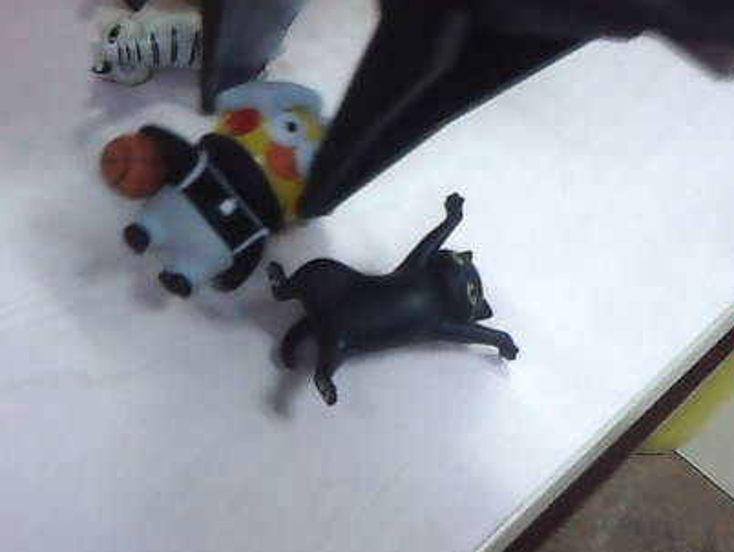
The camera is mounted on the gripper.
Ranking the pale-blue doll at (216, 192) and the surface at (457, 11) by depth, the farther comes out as the pale-blue doll at (216, 192).
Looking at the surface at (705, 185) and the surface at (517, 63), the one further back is the surface at (705, 185).
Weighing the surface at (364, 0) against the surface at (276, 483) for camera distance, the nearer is the surface at (276, 483).
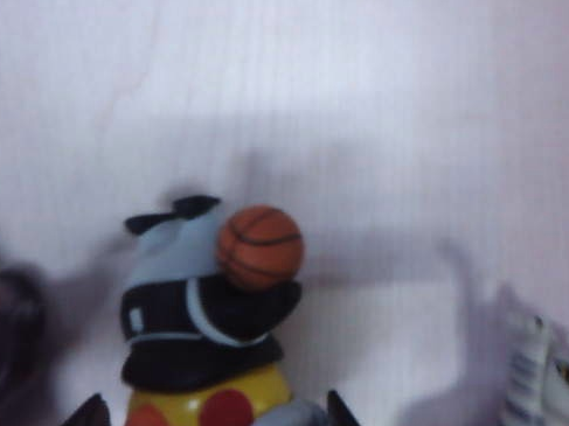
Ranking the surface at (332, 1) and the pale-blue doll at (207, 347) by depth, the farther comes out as the surface at (332, 1).
